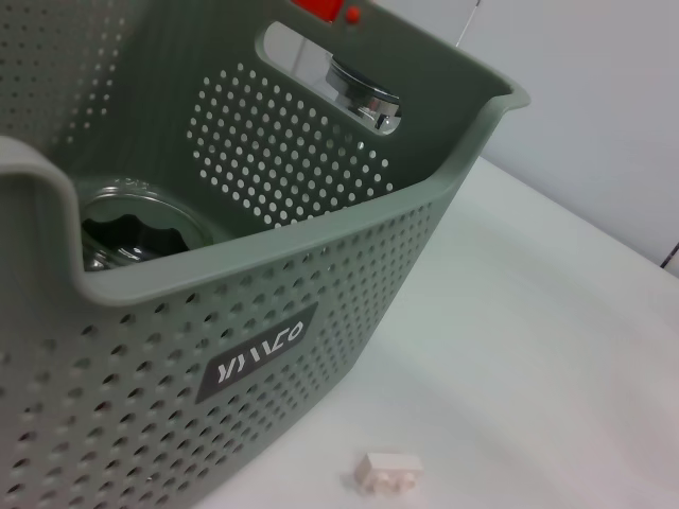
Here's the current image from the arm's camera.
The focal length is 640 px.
Query: Let me know the depth of pixel <668, 300>.
[A] 137.2 cm [B] 72.6 cm [C] 38.4 cm [D] 20.3 cm
Result: B
Query: Of pixel <484, 270> and pixel <193, 115>, which is a longer way from the camera?
[A] pixel <193, 115> [B] pixel <484, 270>
Result: B
Query: Does the gap between the lens and pixel <493, 411> exceed 100 cm?
[A] Yes [B] No
Result: B
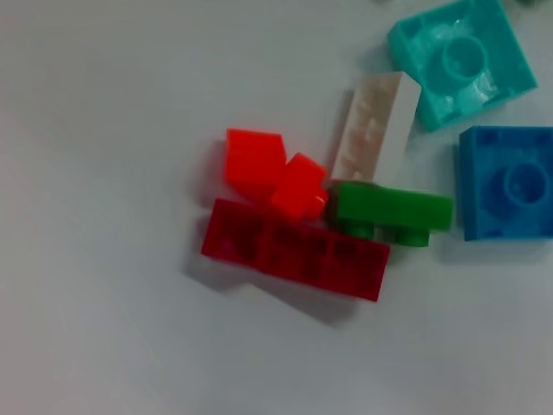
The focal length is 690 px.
Query: Let me know the depth of pixel <115, 217>.
[A] 18.3 cm [B] 10.4 cm
Result: A
Query: Does the gap between the lens and pixel <69, 364> exceed 37 cm?
[A] Yes [B] No
Result: B
